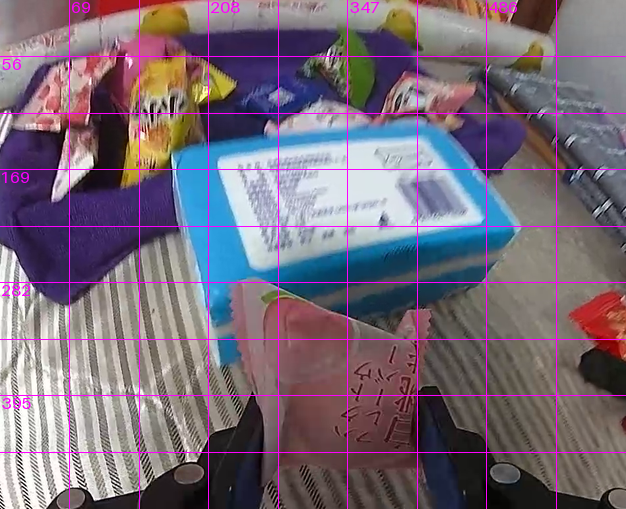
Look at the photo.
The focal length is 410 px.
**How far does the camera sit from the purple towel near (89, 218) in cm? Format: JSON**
{"estimate_cm": 18.2}

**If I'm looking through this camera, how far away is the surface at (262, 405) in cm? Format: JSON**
{"estimate_cm": 9.7}

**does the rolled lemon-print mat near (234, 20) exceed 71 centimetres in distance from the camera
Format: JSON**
{"estimate": false}

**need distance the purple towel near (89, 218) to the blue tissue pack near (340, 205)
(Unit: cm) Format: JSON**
{"estimate_cm": 12.5}

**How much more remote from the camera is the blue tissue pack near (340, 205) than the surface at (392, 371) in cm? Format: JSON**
{"estimate_cm": 6.7}

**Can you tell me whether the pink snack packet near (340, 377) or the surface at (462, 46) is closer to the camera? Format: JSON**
{"estimate": "pink snack packet near (340, 377)"}

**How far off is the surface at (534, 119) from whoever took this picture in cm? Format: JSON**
{"estimate_cm": 34.8}

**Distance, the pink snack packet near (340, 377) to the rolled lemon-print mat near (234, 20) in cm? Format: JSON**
{"estimate_cm": 34.9}

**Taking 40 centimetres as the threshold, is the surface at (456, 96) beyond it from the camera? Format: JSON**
{"estimate": false}

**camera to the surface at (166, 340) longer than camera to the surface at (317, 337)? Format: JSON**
{"estimate": true}

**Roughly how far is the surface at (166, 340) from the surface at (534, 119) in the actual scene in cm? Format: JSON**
{"estimate_cm": 37.9}

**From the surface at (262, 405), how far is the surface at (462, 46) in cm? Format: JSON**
{"estimate_cm": 49.9}

